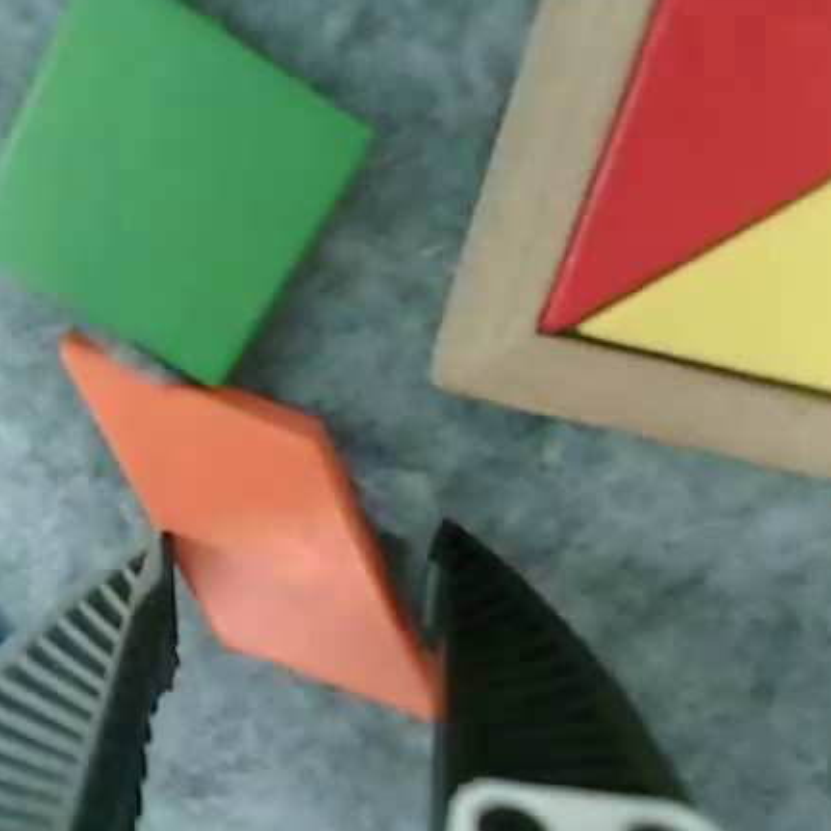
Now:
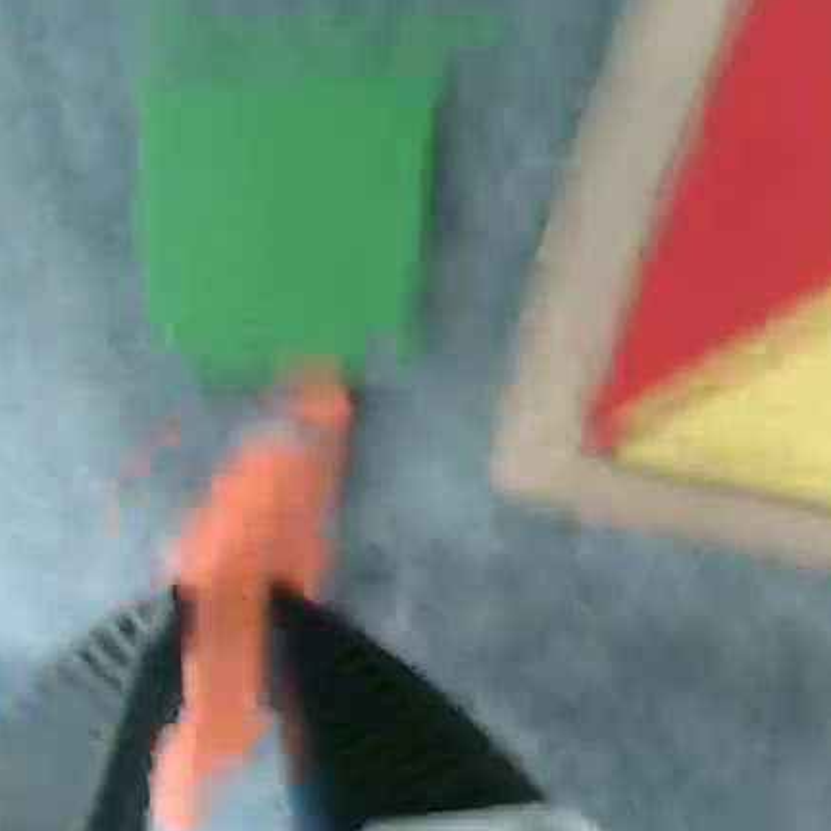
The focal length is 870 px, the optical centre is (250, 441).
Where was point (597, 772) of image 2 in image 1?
hidden
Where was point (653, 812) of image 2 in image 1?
out of view
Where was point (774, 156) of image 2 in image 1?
[764, 27]
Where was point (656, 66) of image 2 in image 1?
out of view
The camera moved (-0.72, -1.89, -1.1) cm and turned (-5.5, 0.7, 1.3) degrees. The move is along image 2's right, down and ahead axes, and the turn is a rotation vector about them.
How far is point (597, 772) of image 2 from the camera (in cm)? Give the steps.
Same point in image 1: hidden, so can't triangulate
Depth ≈ 15.5 cm
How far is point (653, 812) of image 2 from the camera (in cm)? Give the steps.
Same point in image 1: out of view, so can't triangulate
Depth ≈ 16.3 cm
